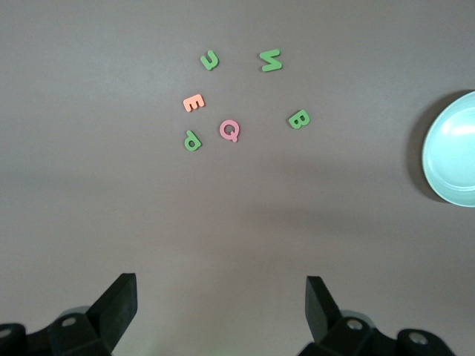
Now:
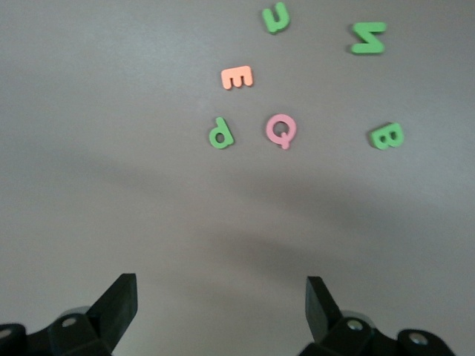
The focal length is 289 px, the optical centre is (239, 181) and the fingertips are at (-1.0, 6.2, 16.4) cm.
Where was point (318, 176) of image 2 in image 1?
[261, 154]
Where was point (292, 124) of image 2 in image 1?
[236, 125]
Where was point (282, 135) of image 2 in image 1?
[231, 133]
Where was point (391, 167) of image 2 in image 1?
[307, 138]
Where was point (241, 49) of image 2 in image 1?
[192, 84]
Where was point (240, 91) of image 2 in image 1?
[197, 111]
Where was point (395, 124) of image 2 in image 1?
[302, 110]
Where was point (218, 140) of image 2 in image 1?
[191, 145]
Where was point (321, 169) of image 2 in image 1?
[262, 149]
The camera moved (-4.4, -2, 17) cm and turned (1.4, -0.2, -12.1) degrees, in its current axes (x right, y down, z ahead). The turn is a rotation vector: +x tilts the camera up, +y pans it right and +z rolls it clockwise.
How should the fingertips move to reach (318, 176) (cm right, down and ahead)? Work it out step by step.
Same point in image 1: (261, 154)
Lens distortion: small
Without the rotation = (261, 154) rotated by (-1.4, 0.2, 12.1) degrees = (266, 166)
Parallax in x = 266 - 318 = -52 px
Pixels from centre = 266 - 239 = 27 px
Depth = (focal length · move right - pixels from centre · move ahead) / parallax = (289 · (-4.4) - 27 · 17) / (-52) = (-1271.6 - 459) / (-52) = -1730.6 / (-52) = 33.3 cm
Right of the camera = (x - centre x) · depth / focal length = (318 - 239) · 33.3 / 289 = 9.1 cm
Down from the camera = (y - centre y) · depth / focal length = (176 - 181) · 33.3 / 289 = -0.6 cm
Offset = (right, down, depth) - fingertips = (9.1, -0.6, 33.3) - (-1.0, 6.2, 16.4) = (10.1, -6.8, 16.9) cm
Between the fingers? no
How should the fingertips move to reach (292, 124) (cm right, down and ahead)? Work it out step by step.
Same point in image 1: (236, 125)
Lens distortion: small
Without the rotation = (236, 125) rotated by (-1.4, 0.2, 12.1) degrees = (248, 133)
Parallax in x = 248 - 292 = -44 px
Pixels from centre = 248 - 239 = 9 px
Depth = (focal length · move right - pixels from centre · move ahead) / parallax = (289 · (-4.4) - 9 · 17) / (-44) = (-1271.6 - 153) / (-44) = -1424.6 / (-44) = 32.4 cm
Right of the camera = (x - centre x) · depth / focal length = (292 - 239) · 32.4 / 289 = 5.9 cm
Down from the camera = (y - centre y) · depth / focal length = (124 - 181) · 32.4 / 289 = -6.4 cm
Offset = (right, down, depth) - fingertips = (5.9, -6.4, 32.4) - (-1.0, 6.2, 16.4) = (6.9, -12.6, 16.0) cm
Between the fingers? no
